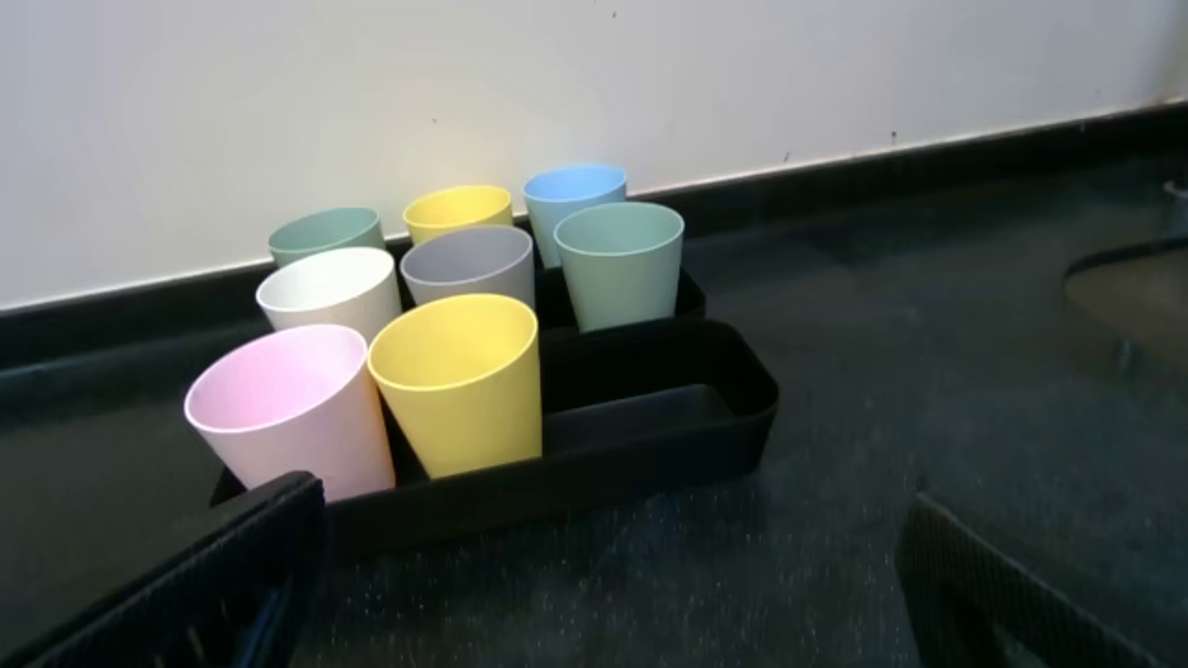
nearest pick (the white cup at pixel (303, 286), the yellow cup at pixel (451, 359)): yellow cup
distance between the white cup at pixel (303, 286) and the black tray at pixel (658, 388) (inches): 9.1
the yellow cup at pixel (451, 359) real width (inches): 2.7
the black tray at pixel (658, 388) depth (from camera) (inches): 14.4
